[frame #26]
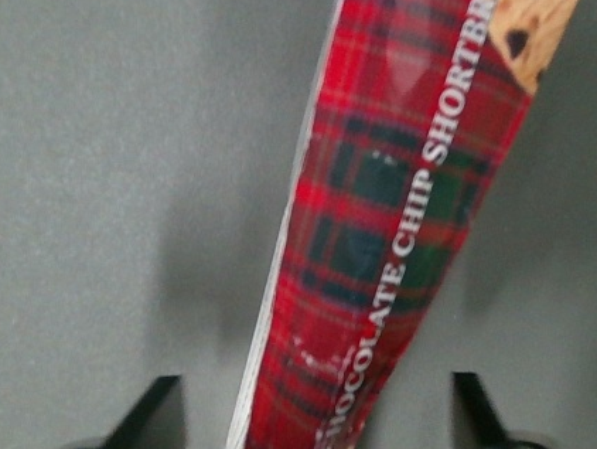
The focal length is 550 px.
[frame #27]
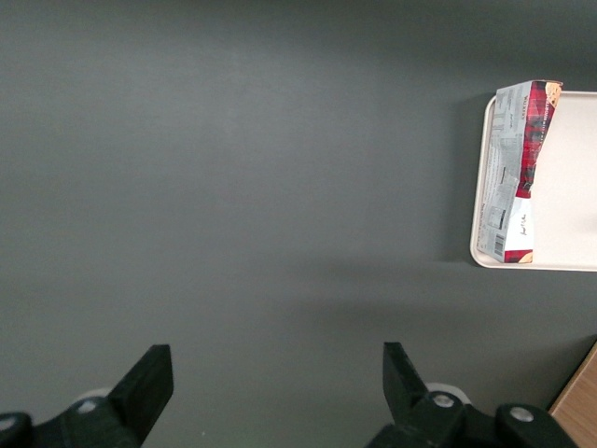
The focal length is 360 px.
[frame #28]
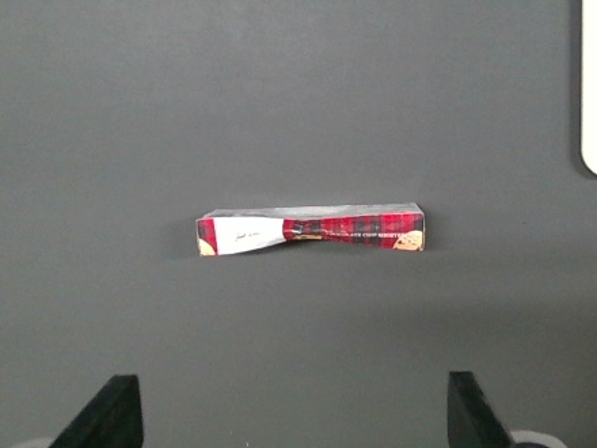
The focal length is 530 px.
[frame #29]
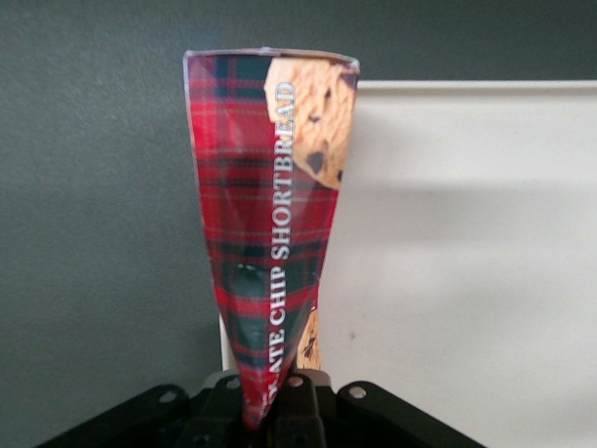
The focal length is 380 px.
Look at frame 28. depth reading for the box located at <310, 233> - 53.3 centimetres
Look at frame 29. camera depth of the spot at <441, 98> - 19.2 centimetres
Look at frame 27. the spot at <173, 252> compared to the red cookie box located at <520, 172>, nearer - the red cookie box located at <520, 172>
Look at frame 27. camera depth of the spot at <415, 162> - 55.3 centimetres
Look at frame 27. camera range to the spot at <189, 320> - 58.3 centimetres
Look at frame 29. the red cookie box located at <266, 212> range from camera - 8.3 centimetres
